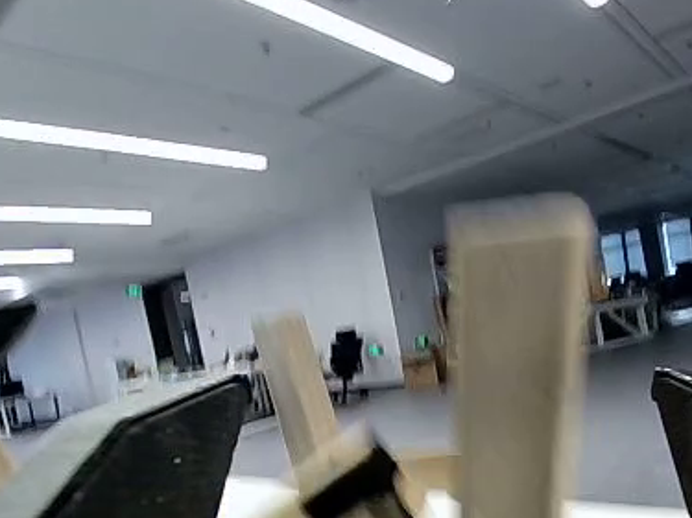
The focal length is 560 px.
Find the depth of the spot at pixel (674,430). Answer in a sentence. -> I'd estimate 83 mm.
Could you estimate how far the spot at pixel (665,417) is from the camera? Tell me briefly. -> Maybe 87 mm.
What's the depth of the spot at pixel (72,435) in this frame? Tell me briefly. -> 70 mm or so.
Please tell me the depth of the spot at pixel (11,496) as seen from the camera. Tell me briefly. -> Somewhere near 61 mm.
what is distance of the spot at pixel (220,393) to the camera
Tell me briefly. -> 91 mm.
